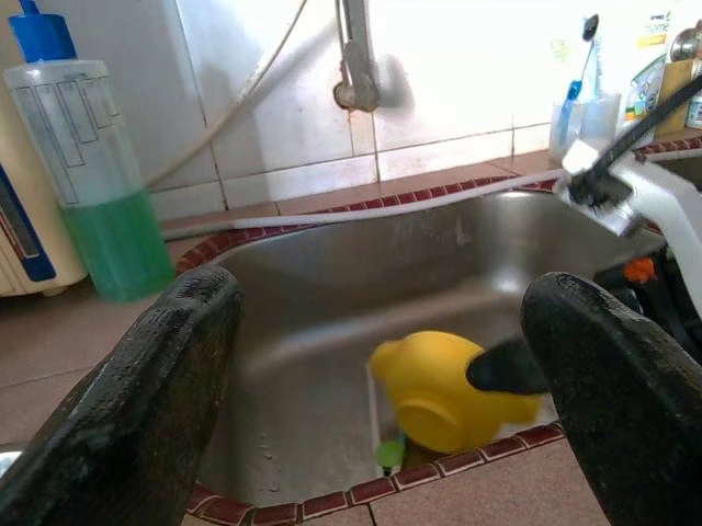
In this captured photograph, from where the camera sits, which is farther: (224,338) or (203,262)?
(203,262)

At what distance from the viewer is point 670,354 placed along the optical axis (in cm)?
6.5

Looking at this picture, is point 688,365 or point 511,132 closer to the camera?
point 688,365

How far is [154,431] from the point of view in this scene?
61 mm

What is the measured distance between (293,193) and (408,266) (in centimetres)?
16.8

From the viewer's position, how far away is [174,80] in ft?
1.508

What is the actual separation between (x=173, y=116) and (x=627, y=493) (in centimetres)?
50.9

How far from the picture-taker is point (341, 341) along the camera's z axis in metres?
0.512

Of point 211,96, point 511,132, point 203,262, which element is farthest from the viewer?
point 511,132

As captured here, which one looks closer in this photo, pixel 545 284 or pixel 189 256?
pixel 545 284

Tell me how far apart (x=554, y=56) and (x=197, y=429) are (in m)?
0.544

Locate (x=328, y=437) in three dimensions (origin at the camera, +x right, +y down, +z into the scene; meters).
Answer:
(-0.021, 0.157, 0.397)

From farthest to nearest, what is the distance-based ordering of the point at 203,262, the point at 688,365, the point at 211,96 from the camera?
the point at 211,96 → the point at 203,262 → the point at 688,365

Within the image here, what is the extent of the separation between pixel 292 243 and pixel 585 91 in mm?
367

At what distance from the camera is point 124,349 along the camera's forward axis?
0.217ft

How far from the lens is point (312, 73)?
0.493 meters

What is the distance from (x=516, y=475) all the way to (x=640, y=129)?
5.81 inches

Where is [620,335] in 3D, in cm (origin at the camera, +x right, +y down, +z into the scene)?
(4.3, 1.1, 7.0)

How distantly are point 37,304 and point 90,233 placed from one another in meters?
0.098

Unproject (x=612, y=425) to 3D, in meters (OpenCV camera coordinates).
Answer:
(0.043, 0.026, 0.071)

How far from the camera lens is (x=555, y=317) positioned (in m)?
0.087

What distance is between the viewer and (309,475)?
362mm

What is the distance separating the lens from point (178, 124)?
476 mm
